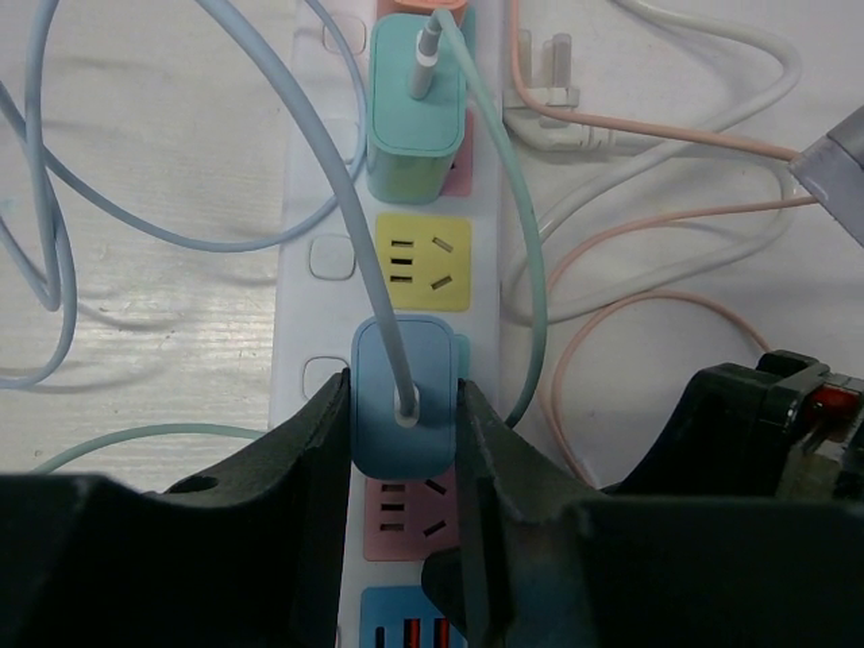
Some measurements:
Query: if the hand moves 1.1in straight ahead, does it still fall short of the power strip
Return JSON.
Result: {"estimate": true}
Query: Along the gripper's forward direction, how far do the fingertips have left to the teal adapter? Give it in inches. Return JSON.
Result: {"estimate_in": 2.1}
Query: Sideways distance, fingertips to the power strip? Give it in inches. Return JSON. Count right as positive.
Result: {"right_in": -1.2}
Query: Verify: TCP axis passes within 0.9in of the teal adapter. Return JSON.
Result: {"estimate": false}
